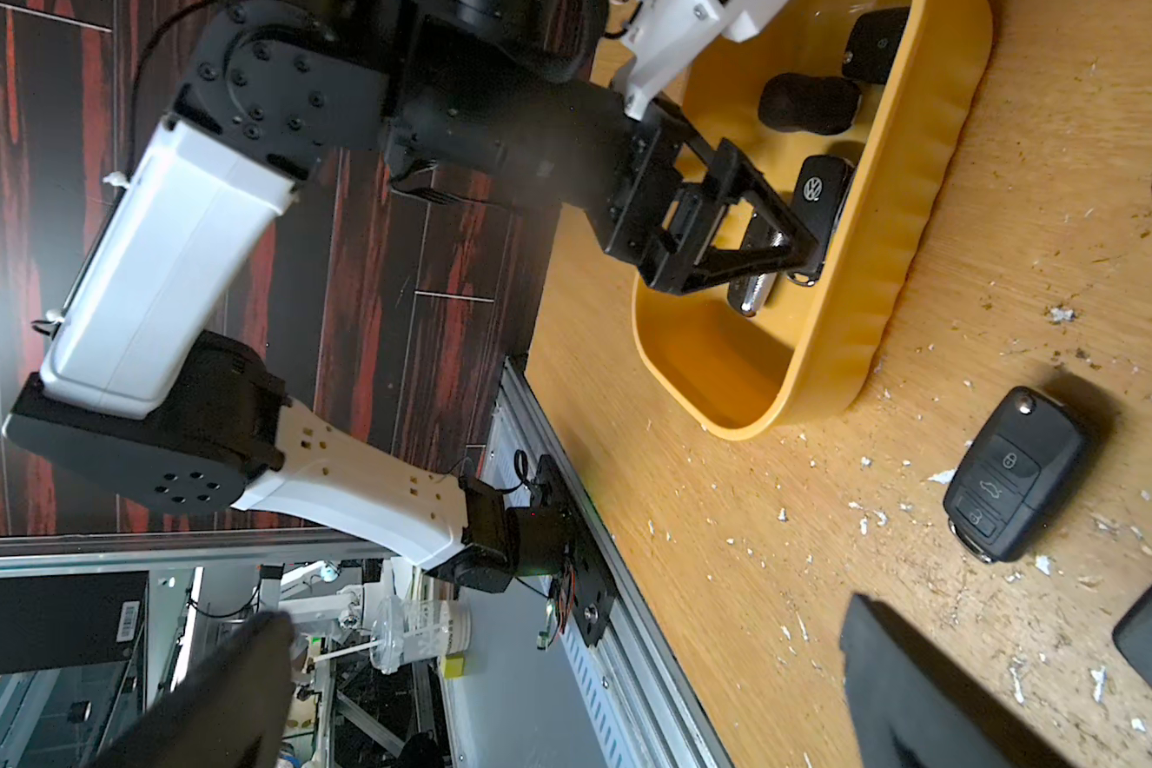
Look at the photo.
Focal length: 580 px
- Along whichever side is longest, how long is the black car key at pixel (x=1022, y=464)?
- 0.064 m end to end.
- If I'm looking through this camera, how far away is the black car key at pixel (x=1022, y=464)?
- Roughly 0.221 m.
